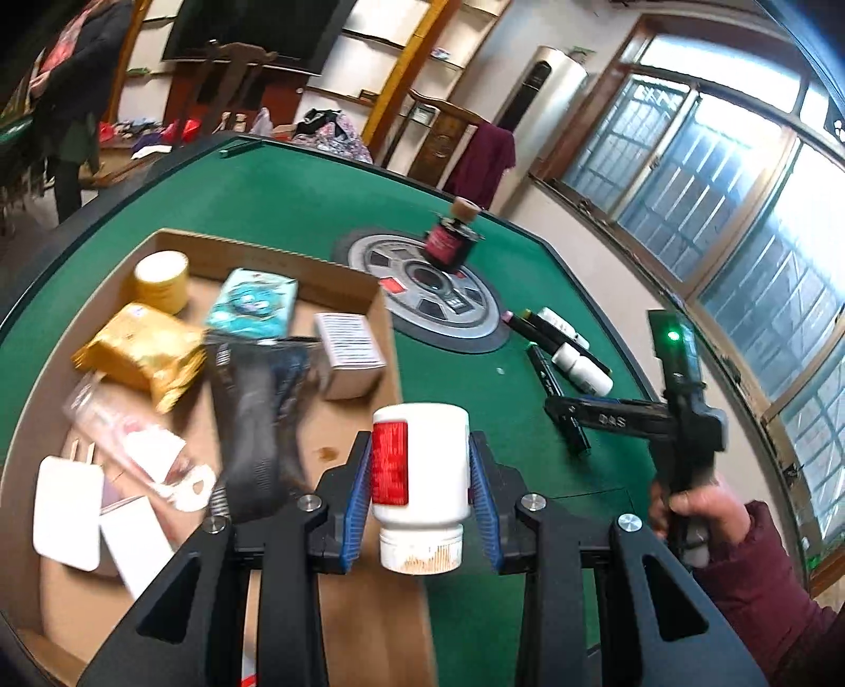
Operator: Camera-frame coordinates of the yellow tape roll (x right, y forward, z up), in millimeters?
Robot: (-170, 157, 50)
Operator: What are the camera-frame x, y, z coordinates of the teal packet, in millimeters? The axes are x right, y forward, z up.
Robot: (-113, 194, 32)
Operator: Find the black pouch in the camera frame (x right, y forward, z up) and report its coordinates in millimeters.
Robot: (-70, 120, -28)
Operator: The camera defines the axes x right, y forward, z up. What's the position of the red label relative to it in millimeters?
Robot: (-10, 98, -34)
